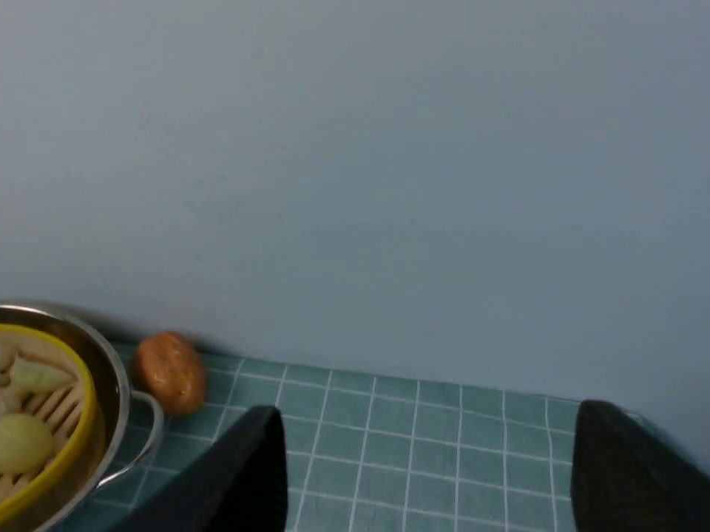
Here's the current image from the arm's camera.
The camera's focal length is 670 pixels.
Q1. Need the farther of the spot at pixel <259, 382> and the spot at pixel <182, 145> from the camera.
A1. The spot at pixel <259, 382>

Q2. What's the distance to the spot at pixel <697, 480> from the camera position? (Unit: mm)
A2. 84 millimetres

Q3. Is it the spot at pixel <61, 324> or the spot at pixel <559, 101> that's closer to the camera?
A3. The spot at pixel <559, 101>

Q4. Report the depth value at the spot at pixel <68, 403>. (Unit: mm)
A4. 568 millimetres

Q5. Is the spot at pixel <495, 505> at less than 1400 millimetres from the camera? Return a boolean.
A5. True

